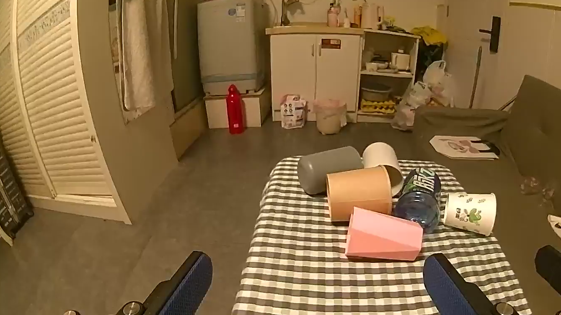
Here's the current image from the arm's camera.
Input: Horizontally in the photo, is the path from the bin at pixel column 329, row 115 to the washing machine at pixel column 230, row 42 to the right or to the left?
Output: left
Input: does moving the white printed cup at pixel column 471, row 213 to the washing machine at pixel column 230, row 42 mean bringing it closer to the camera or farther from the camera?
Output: farther
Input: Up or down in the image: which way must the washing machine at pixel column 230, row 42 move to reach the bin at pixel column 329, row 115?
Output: down
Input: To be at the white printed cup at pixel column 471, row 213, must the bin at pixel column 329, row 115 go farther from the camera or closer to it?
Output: closer
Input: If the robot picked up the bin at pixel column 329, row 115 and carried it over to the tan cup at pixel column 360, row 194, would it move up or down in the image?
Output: down
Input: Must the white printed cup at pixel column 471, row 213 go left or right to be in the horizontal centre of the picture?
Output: left
